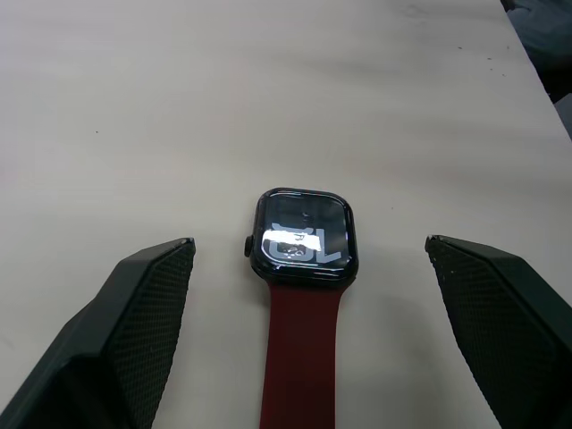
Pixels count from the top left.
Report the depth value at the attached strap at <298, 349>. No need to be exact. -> 102mm.
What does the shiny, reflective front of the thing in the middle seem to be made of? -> Dark, glossy glass
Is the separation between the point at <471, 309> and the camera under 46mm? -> Nope.
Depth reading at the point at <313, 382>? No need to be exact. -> 97mm.
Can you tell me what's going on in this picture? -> A smartwatch with a dark red strap lies on a pale tabletop, between the two black ribbed fingers of a gripper.
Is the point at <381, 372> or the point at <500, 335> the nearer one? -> The point at <500, 335>.
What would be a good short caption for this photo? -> Smartwatch between gripper fingers
